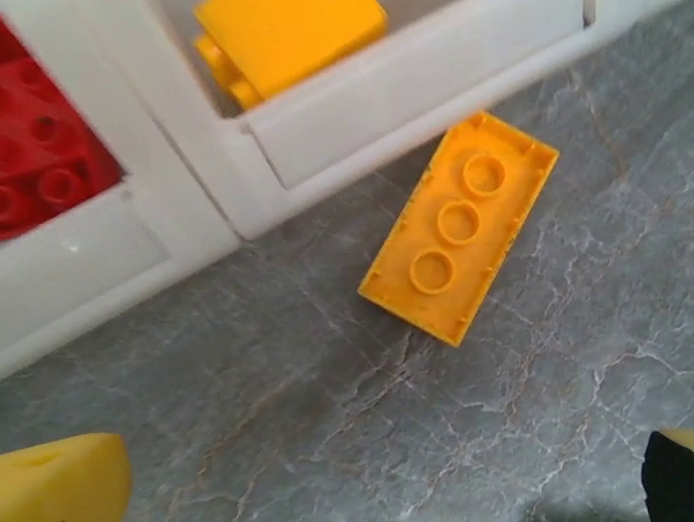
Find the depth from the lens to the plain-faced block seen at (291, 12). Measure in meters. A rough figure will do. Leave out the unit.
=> 0.13
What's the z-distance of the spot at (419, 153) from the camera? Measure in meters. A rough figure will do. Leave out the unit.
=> 0.16
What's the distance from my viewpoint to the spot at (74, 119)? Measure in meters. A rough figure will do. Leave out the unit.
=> 0.14
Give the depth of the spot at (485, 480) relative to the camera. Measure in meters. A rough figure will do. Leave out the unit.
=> 0.15
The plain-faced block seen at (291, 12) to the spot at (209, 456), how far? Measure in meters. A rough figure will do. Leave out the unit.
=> 0.12
